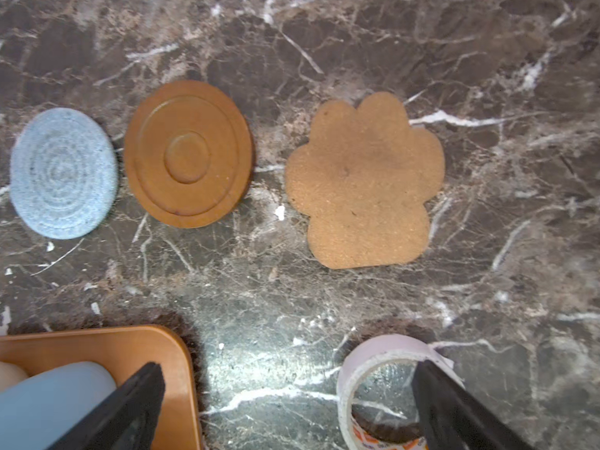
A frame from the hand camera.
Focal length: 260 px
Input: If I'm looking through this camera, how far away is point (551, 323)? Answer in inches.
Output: 7.9 in
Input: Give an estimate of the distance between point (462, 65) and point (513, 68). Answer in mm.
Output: 34 mm
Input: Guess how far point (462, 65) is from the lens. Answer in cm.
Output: 19.8 cm
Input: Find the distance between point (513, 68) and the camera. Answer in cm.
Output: 19.6 cm
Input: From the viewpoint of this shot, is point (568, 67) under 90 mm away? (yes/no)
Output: No
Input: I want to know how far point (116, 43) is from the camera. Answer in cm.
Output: 21.6 cm
